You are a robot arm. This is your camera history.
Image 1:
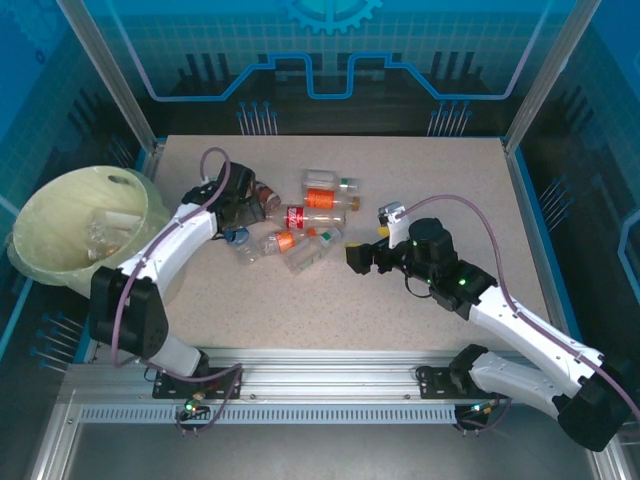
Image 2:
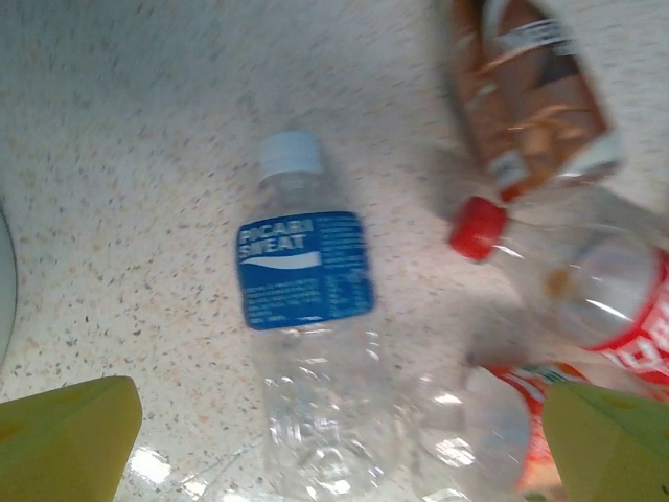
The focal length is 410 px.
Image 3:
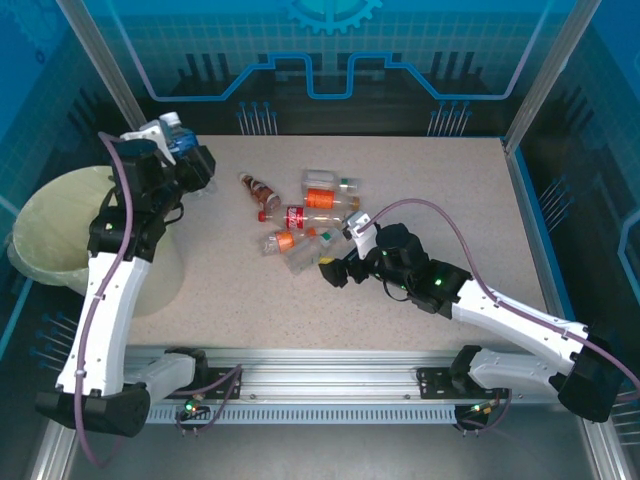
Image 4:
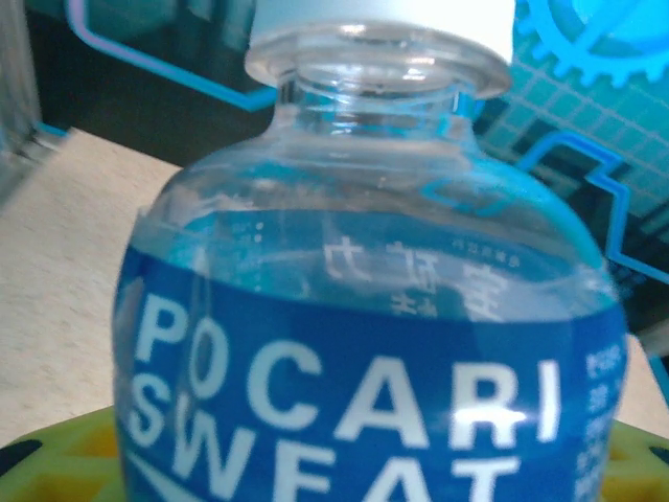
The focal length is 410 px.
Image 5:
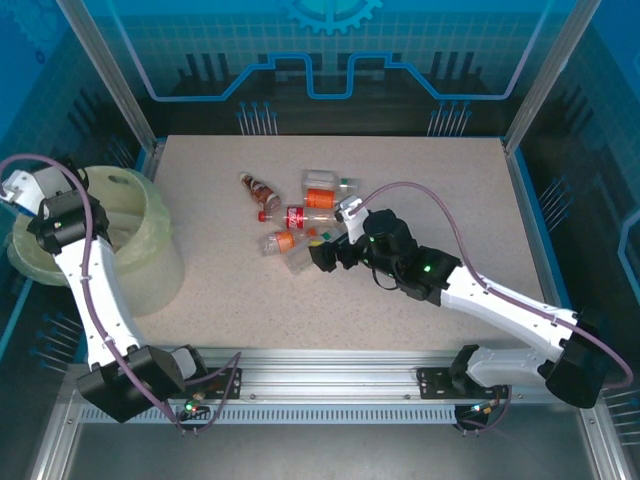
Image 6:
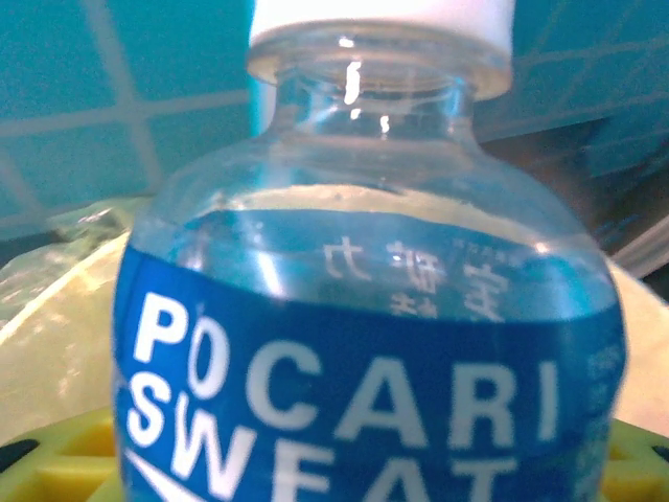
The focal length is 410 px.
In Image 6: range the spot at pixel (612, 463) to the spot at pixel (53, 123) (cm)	14
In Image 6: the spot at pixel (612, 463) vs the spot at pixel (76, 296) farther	spot at pixel (76, 296)
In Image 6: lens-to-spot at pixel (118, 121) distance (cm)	12
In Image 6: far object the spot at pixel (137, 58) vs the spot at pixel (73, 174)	spot at pixel (73, 174)
